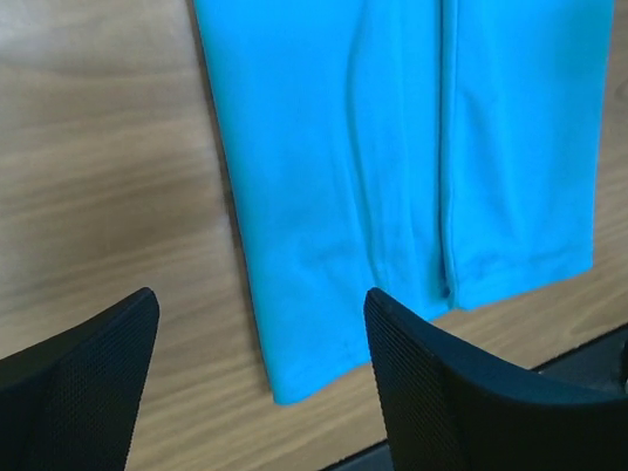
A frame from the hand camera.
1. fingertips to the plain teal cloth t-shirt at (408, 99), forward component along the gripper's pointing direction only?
Close to 11.1 centimeters.
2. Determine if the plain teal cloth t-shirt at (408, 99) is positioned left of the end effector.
No.
